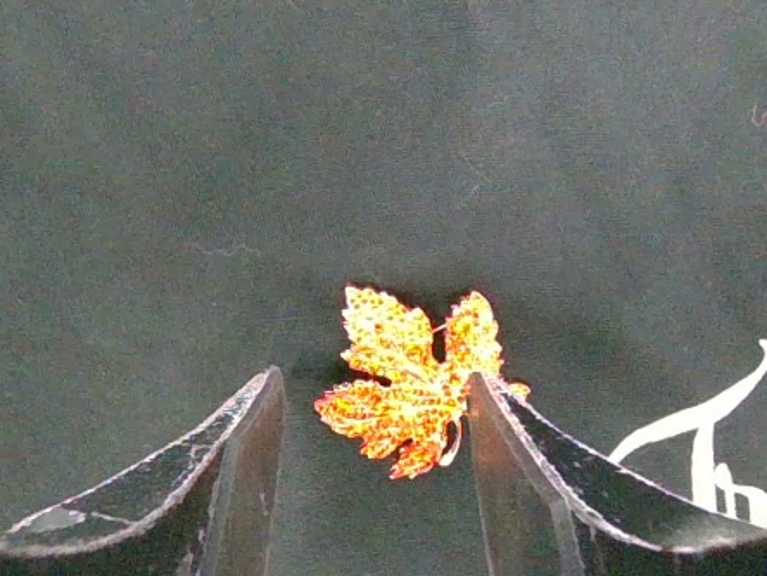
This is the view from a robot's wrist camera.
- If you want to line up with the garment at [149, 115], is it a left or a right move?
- Left.
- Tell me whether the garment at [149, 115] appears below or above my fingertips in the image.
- Above.
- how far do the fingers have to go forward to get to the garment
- 57 millimetres.
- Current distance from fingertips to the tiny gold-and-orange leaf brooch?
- 10 millimetres.
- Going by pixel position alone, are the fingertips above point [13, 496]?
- Yes.
